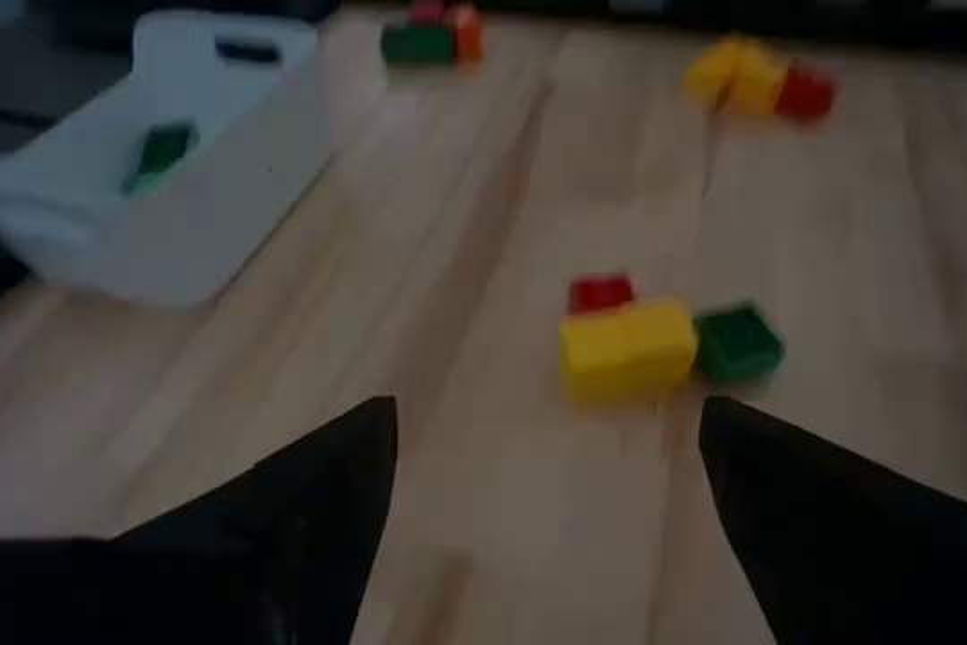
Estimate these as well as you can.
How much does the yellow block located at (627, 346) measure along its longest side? 6.3 centimeters
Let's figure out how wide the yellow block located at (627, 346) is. 4.2 centimeters
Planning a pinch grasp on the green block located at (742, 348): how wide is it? 3.6 centimeters
